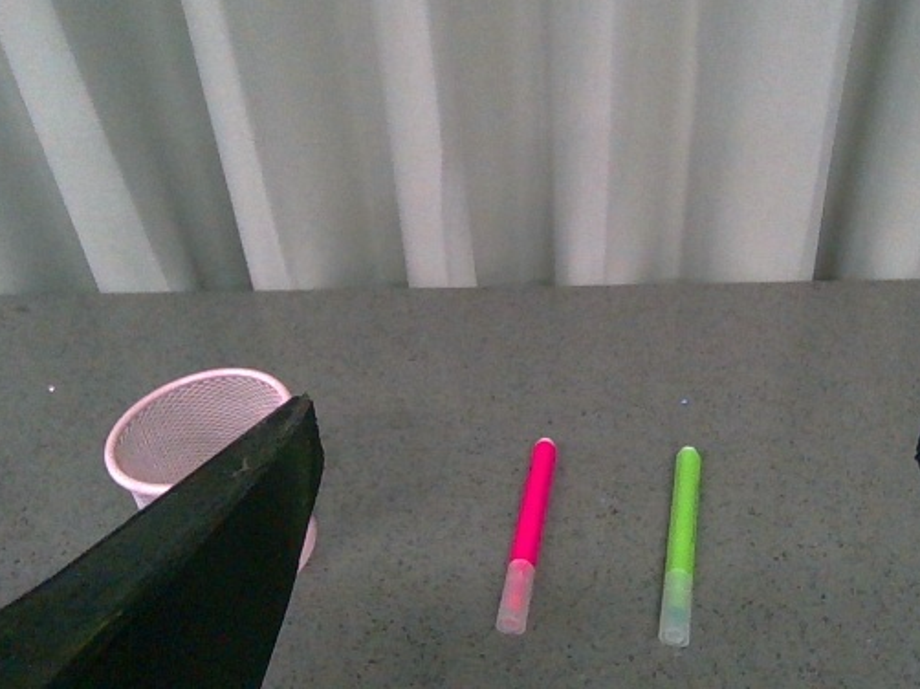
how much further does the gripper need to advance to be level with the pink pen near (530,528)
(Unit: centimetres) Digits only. 21.1
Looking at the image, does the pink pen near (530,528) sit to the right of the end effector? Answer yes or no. No
